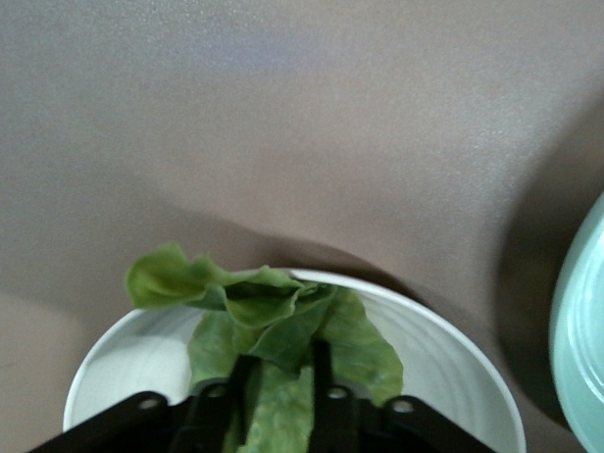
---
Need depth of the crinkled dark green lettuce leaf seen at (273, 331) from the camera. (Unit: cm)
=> 12.8 cm
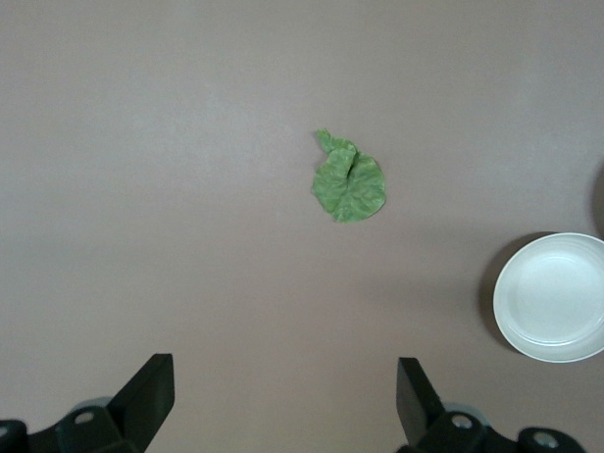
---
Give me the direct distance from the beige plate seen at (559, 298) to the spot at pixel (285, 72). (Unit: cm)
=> 53.6 cm
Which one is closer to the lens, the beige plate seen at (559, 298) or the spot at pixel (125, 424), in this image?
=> The spot at pixel (125, 424)
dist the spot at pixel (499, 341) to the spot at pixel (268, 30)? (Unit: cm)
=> 59.6 cm
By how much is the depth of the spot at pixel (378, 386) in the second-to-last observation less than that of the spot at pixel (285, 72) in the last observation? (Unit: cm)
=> 43.0 cm
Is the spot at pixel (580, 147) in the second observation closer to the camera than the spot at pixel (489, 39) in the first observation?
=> No
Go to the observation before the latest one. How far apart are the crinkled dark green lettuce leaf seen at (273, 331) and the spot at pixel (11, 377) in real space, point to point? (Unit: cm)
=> 15.2 cm
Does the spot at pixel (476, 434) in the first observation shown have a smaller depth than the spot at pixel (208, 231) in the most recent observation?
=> Yes
